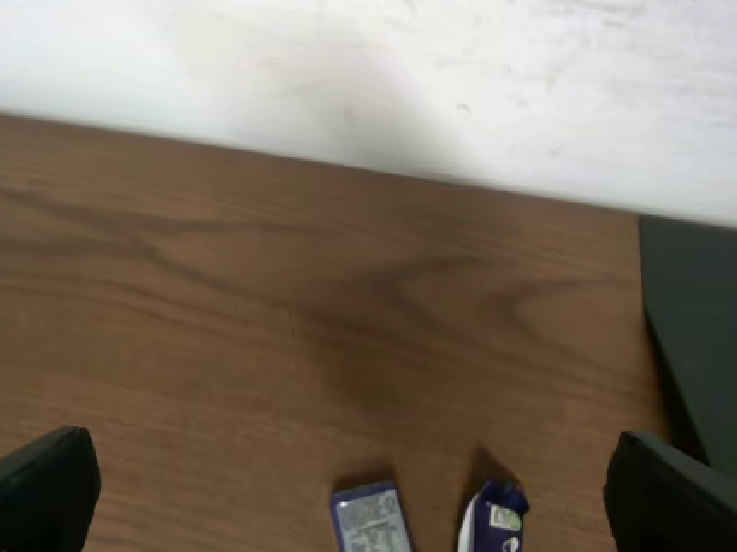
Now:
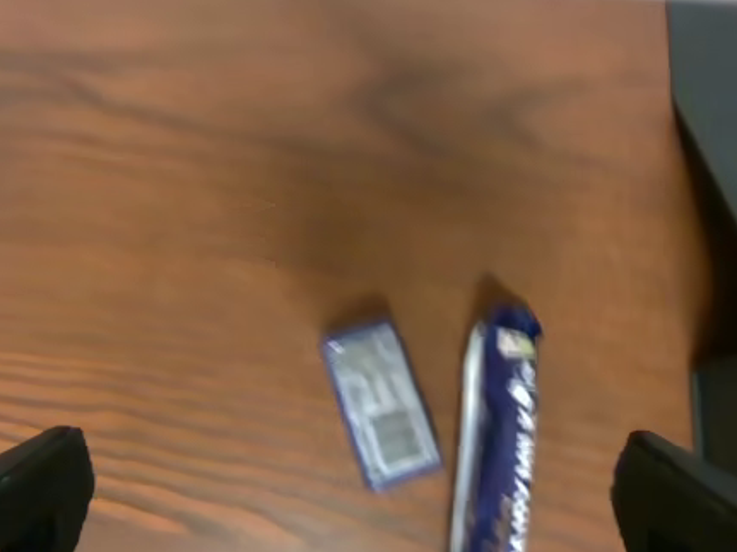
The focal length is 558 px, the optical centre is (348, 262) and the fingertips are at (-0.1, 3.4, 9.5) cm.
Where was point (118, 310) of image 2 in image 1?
[152, 449]
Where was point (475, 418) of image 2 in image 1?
out of view
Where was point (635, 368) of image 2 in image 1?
[612, 550]
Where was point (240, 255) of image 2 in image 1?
[267, 410]
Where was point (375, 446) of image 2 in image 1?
out of view
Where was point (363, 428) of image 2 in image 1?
out of view
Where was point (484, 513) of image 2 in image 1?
out of view
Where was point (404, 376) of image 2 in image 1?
[402, 539]
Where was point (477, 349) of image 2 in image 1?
[470, 518]
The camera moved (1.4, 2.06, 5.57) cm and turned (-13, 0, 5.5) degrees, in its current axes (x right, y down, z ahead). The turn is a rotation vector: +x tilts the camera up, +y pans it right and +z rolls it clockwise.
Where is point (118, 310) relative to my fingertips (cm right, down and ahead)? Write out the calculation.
Same point in image 1: (152, 449)
Lens distortion: small
Without the rotation = (152, 449) rotated by (13, 0, -5.5) degrees = (174, 333)
Shift in x = 174 - 118 = 56 px
Pixels from centre = 174 - 348 = -174 px
Depth = (focal length × move right - pixels from centre × move ahead) / shift = (558 × 1.4 - (-174) × 5.57) / 56 = (781.2 - (-969.18)) / 56 = 1750.38 / 56 = 31.3 cm
Right of the camera = (x - centre x) × depth / focal length = (118 - 348) × 31.3 / 558 = -12.9 cm
Down from the camera = (y - centre y) × depth / focal length = (310 - 262) × 31.3 / 558 = 2.7 cm
From the fingertips = (right, down, depth) - fingertips = (-12.9, 2.7, 31.3) - (-0.1, 3.4, 9.5) = (-12.8, -0.7, 21.8) cm
Between the fingers? no
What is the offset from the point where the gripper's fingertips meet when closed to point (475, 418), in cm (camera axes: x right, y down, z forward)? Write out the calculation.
Same point in image 1: out of view, so can't triangulate
Depth ≈ 27.9 cm
Right of the camera = (x - centre x) × depth / focal length = (475 - 348) × 27.9 / 558 = 6.3 cm
Down from the camera = (y - centre y) × depth / focal length = (418 - 262) × 27.9 / 558 = 7.8 cm
From the fingertips = (right, down, depth) - fingertips = (6.3, 7.8, 27.9) - (-0.1, 3.4, 9.5) = (6.4, 4.4, 18.4) cm
Between the fingers? no
